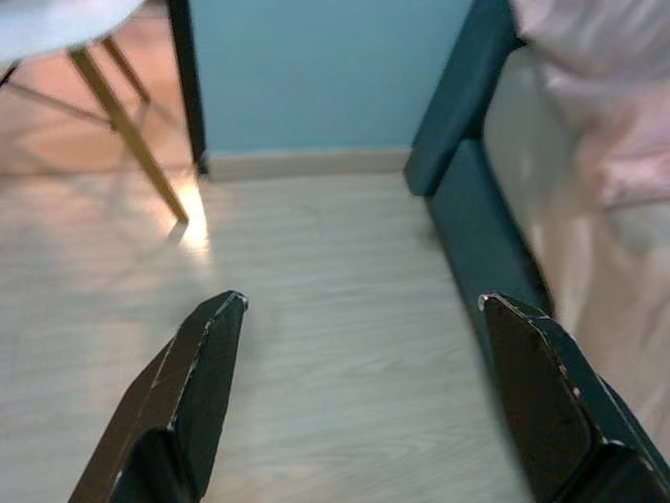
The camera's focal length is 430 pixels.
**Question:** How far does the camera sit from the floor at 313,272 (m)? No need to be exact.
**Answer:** 0.86 m

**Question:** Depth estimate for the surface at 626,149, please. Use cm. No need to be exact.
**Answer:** 41 cm

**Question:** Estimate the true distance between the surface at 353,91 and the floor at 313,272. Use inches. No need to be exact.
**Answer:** 14 in

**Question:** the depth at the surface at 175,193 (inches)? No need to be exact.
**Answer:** 36 in

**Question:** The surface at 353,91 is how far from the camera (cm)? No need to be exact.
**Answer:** 83 cm

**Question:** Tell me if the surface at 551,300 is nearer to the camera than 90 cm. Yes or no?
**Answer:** yes

